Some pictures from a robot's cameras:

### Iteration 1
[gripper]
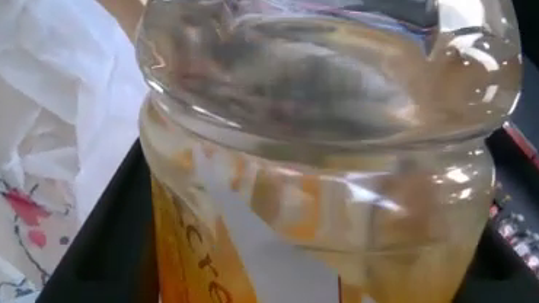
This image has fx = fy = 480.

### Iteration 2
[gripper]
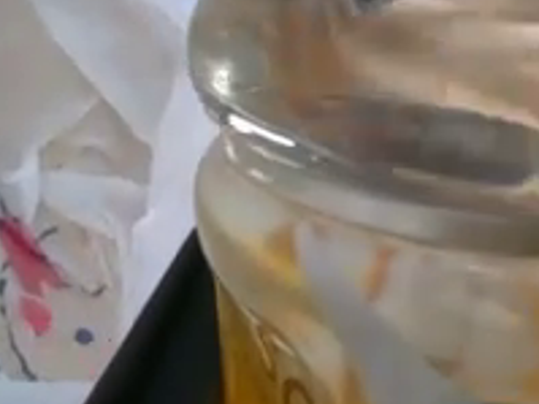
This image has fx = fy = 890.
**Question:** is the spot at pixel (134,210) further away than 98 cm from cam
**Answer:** No

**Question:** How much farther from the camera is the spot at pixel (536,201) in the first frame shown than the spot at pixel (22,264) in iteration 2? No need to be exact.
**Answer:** 148 cm

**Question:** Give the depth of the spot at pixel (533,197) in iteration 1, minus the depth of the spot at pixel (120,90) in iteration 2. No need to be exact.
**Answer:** 142 cm

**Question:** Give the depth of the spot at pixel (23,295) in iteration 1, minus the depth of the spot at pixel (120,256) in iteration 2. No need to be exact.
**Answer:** -12 cm

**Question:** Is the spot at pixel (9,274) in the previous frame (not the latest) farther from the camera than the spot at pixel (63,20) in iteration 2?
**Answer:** No

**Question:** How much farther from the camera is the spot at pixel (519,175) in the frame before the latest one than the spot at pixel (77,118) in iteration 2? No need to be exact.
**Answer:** 144 cm

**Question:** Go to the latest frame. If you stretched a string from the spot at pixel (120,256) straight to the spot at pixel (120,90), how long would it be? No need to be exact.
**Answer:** 8 cm

